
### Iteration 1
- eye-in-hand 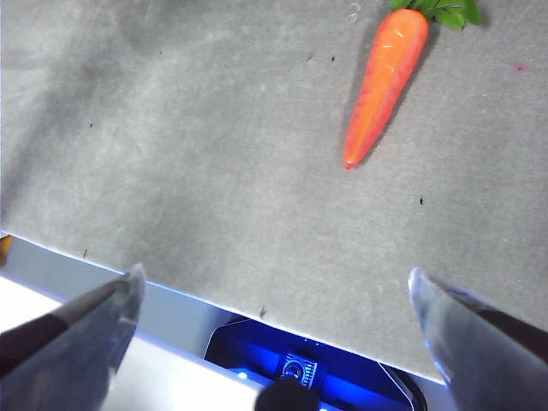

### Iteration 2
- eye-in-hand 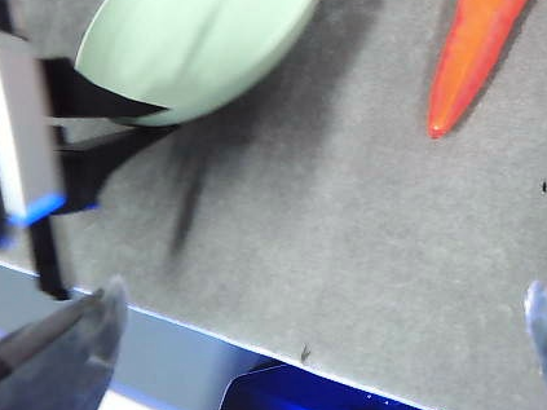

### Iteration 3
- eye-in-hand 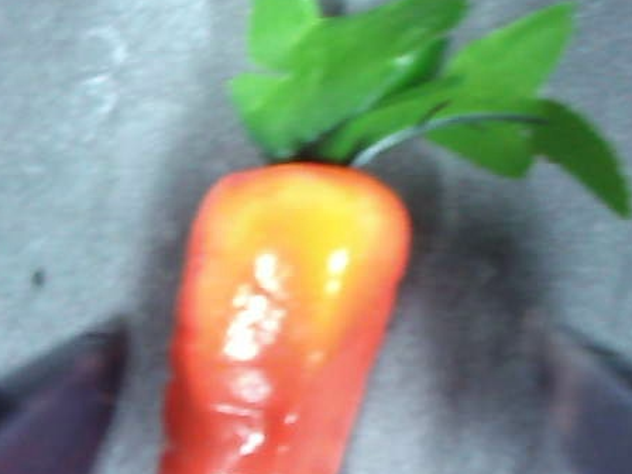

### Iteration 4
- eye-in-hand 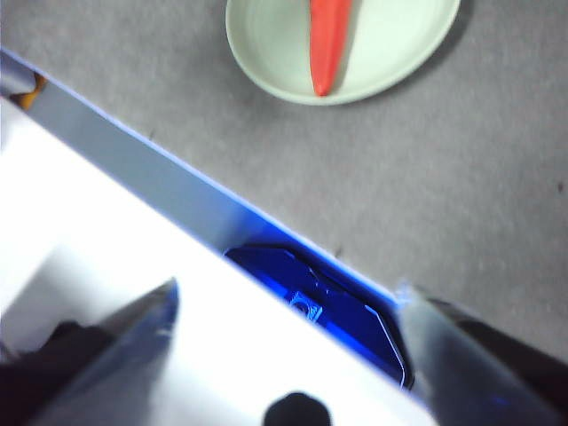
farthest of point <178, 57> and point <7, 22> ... Point <7, 22>
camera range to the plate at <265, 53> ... 37.1cm
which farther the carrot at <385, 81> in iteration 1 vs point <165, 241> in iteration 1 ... Point <165, 241> in iteration 1
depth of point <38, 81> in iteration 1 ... 52.7cm
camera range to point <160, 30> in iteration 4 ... 41.1cm
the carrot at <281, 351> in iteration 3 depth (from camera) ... 10.6cm
